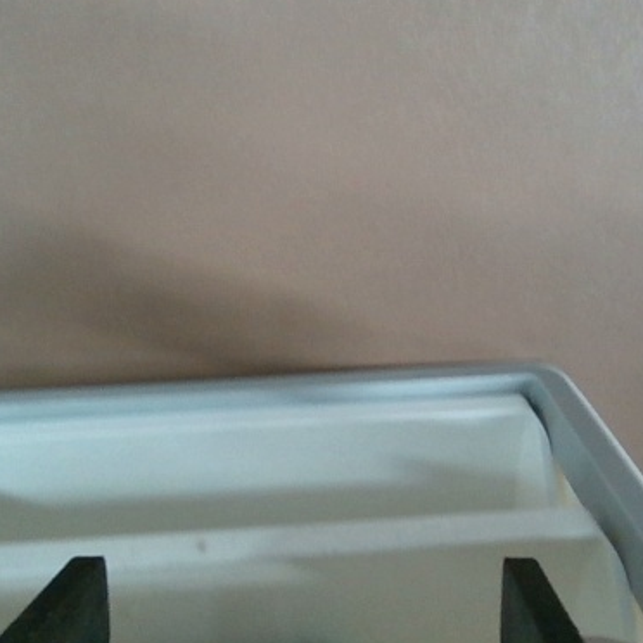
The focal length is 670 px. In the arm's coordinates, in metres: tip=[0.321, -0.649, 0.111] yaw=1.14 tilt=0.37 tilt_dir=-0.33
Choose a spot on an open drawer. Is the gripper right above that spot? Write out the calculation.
Open drawer: at (308, 398)
Spot straight below the gripper: (309, 378)
Offset right in the image ≈ -0.001 m
Offset up in the image ≈ -0.007 m
Image right, in the arm's axes = (cos(yaw), sin(yaw)) = (cos(1.14), sin(1.14)) = (0.418, 0.909)
Image up, in the arm's axes = (-sin(yaw), cos(yaw)) = (-0.909, 0.418)
Move = offset right × image right + offset up × image up = -0.001 × (0.418, 0.909) + (-0.007) × (-0.909, 0.418) = (0.006, -0.004) m
Goal = tip + move = (0.321, -0.649) + (0.006, -0.004) = (0.327, -0.653) m
Length of the move = √(0.006² + (-0.004)²) = 0.007 m
Lined up (within 0.02 m)? 0.007 < 0.02, so yes
